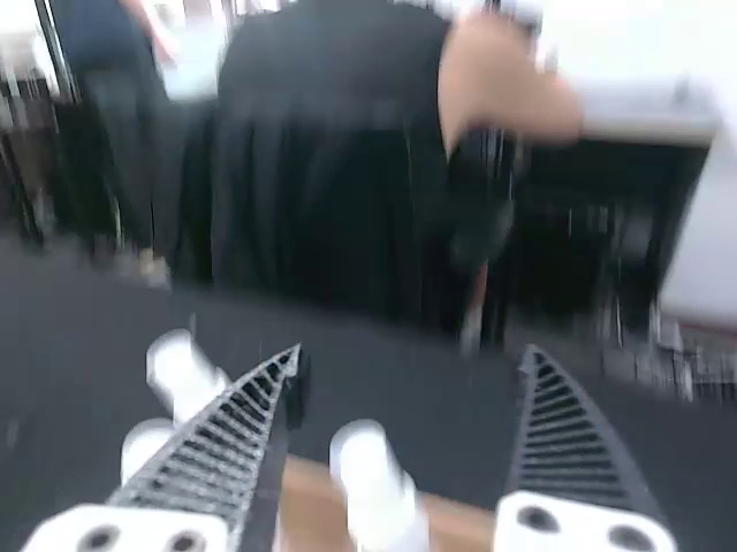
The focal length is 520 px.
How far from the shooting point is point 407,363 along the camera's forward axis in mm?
393

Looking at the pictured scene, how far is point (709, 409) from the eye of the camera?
34.5 centimetres

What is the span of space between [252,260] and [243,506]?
543 mm

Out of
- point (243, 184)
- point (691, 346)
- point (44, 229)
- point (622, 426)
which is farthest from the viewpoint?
point (44, 229)

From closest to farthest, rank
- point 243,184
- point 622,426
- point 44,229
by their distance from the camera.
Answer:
point 622,426, point 243,184, point 44,229

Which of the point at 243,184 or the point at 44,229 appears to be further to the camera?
the point at 44,229

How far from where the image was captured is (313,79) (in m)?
0.607

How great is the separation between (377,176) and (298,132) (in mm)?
97

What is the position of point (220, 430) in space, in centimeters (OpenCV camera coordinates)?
(-2.6, 3.0, 9.6)

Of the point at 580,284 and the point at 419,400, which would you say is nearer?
the point at 419,400

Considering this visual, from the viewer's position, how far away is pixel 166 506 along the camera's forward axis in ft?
0.264

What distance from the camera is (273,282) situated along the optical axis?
2.051 feet

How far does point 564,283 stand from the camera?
1.486 metres

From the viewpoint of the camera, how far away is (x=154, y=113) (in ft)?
1.875

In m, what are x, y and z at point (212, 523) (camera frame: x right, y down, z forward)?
(-0.021, 0.036, 0.075)

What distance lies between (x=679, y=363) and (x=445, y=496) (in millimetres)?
1270

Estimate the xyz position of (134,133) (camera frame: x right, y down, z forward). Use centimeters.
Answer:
(-25.9, -15.5, 59.9)

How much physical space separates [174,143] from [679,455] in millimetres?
532

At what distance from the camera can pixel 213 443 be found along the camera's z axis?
9.4 centimetres

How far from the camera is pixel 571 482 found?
83 millimetres

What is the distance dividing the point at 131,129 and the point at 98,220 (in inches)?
53.53

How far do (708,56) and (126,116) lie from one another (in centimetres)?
125.4
